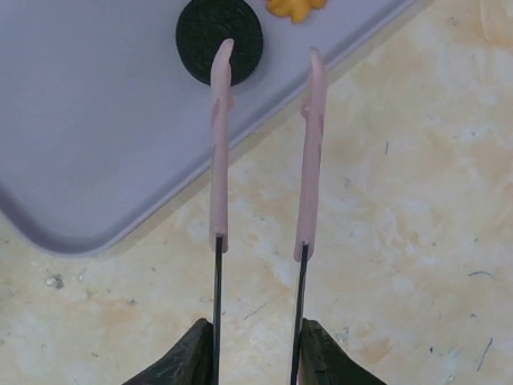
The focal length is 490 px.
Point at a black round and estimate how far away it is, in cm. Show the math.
Pixel: (218, 17)
Opposite edges: (176, 38), (262, 38)
Size in pixels = 262 - 176 = 86 px
Real size ≈ 4.4 cm
Distance from the camera = focal length × real size / size in pixels = 490 × 4.4 / 86 = 25.1 cm
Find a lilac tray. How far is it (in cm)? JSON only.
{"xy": [36, 75], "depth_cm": 25.1}
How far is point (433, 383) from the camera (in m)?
0.321
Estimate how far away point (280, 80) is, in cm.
27.1
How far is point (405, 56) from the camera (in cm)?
28.2
